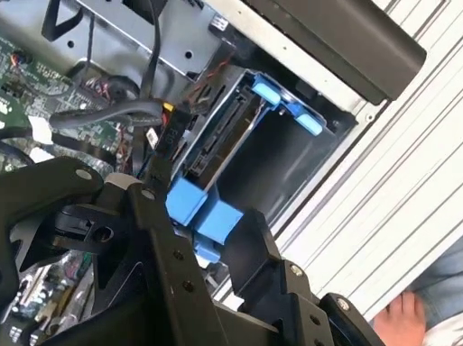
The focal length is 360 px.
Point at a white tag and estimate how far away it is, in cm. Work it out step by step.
Position in the image: (41, 126)
Opposite edges: (38, 117), (44, 143)
Size in pixels = sqrt((44 - 38)^2 + (143 - 117)^2) = 27 px
Actual size: about 1.7 cm
Depth = focal length * actual size / size in pixels = 360 * 1.7 / 27 = 22.7 cm
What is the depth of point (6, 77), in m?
0.31
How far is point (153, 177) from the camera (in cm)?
12.8
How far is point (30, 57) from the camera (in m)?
0.31
